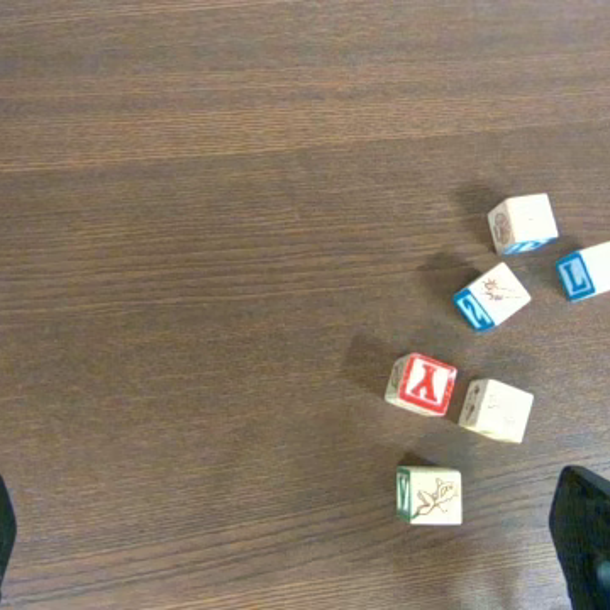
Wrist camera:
1. Which side of the pale cube at [429, 485] do I nudge, left or right, so it ends up farther from the middle of the image?
left
2. Copying the photo's arrangement of the blue-marked cube at [595, 270] and the pale cube at [429, 485] onto a shelf, which side would the blue-marked cube at [595, 270] occupy, left or right?
right
3. To help someone find the blue-marked cube at [595, 270], should I tell them to look left of the red-lettered cube at [422, 378] in the image?
no
